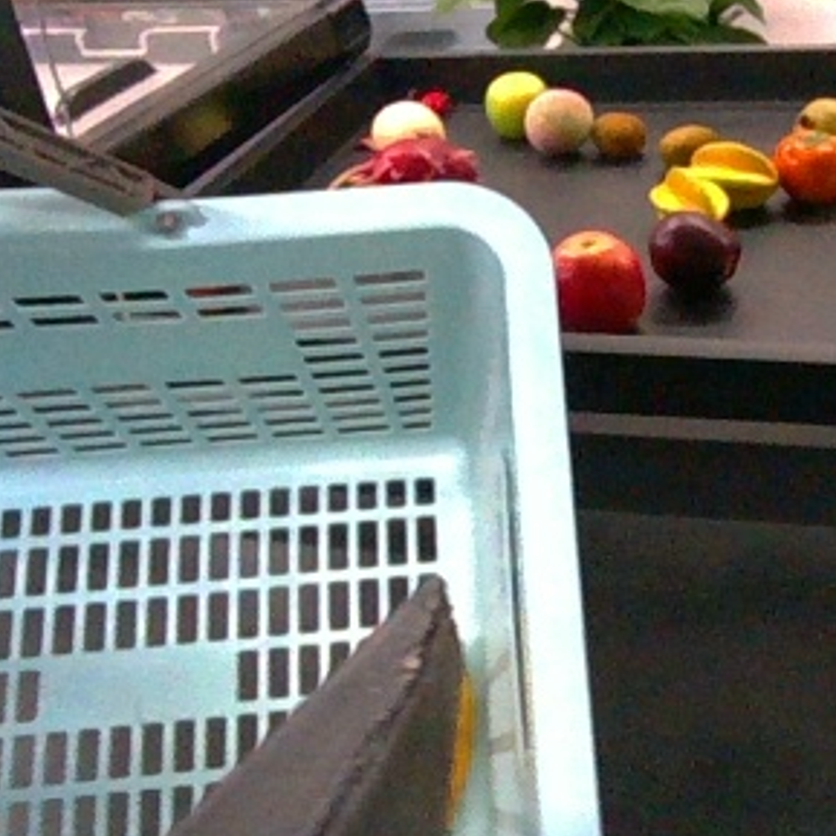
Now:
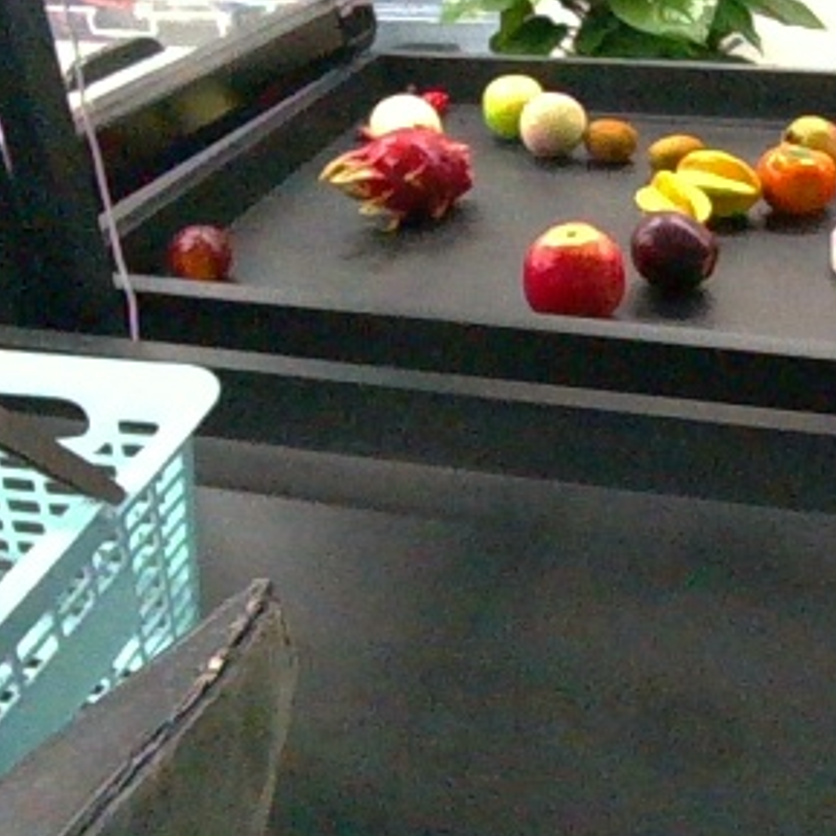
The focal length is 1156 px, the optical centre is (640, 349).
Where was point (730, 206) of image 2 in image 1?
[748, 198]
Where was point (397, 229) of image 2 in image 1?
hidden
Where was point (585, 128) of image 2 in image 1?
[592, 123]
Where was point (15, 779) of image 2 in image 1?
on the gripper
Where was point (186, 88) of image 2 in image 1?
[183, 110]
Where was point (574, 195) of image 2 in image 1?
[585, 195]
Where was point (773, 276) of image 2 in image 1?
[798, 271]
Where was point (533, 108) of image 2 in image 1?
[538, 105]
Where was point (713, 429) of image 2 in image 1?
[750, 451]
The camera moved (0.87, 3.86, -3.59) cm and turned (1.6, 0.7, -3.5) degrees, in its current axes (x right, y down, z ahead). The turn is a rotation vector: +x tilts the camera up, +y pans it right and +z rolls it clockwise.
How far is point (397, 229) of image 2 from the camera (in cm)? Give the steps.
In image 1: hidden, so can't triangulate
Depth ~ 127.4 cm
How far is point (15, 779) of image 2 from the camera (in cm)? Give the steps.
In image 1: it moves with the camera, so can't triangulate
Depth ~ 7.2 cm
